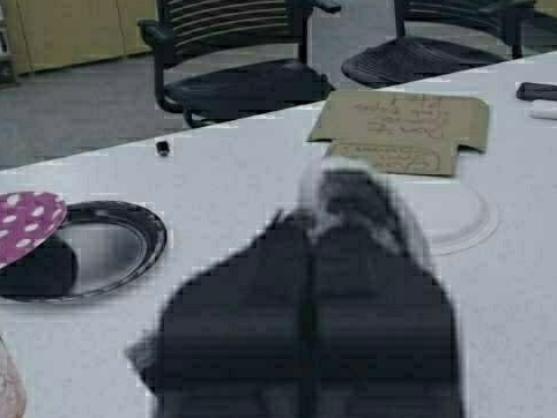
The surface at (47,386) appears at a camera distance of 0.7m.
In this image, the depth of the surface at (548,180) is roughly 0.9m.
Of the two, the surface at (4,137) and the surface at (17,51), the farther is the surface at (17,51).
Between the surface at (514,82) and the surface at (27,13), the one that lies farther from the camera is the surface at (27,13).
The surface at (544,307) has a depth from the camera of 0.7m.
